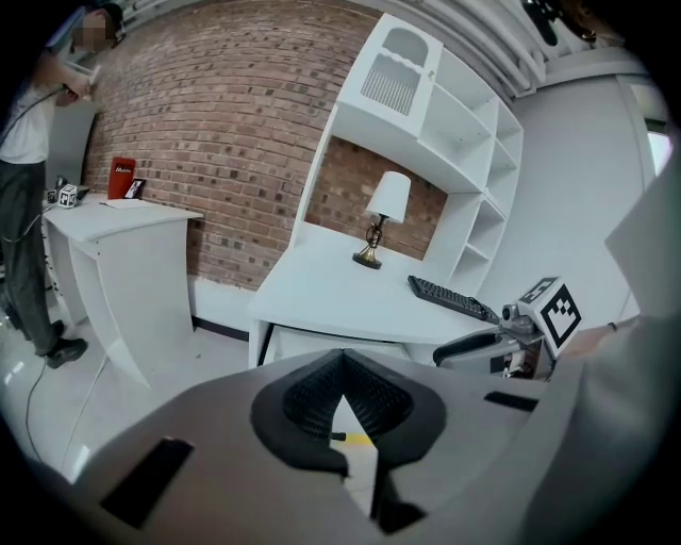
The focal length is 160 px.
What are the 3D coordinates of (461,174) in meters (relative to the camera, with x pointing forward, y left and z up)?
(0.512, -0.500, 0.407)

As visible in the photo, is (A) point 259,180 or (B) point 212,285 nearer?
(A) point 259,180

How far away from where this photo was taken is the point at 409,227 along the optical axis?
885 millimetres

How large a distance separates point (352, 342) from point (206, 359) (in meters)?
0.99

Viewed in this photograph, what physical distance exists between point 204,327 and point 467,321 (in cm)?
146.7

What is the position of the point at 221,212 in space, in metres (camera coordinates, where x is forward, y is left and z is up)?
(0.699, 0.618, 0.311)

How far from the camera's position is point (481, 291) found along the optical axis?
97.6cm

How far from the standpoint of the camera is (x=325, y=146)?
0.53 m

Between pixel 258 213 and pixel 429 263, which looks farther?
pixel 429 263

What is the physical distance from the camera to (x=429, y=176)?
0.67 meters

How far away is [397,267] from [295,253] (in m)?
0.58

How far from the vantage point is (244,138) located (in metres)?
0.59

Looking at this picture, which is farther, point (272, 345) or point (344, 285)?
point (344, 285)

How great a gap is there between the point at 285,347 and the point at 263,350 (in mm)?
66

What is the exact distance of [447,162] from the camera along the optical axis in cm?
48.7

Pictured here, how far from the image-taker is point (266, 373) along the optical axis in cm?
7.1

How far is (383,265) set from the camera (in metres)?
0.78
